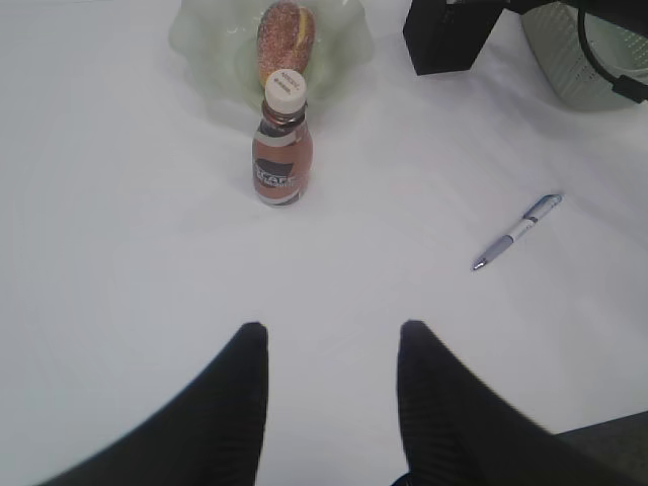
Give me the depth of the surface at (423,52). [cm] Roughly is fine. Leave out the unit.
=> 58
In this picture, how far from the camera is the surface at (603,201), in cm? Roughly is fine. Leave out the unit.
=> 57
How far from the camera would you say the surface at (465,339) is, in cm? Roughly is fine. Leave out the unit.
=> 49
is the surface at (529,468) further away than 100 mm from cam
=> no
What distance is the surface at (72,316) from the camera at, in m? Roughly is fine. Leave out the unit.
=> 0.46
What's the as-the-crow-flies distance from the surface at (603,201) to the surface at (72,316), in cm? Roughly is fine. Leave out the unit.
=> 57
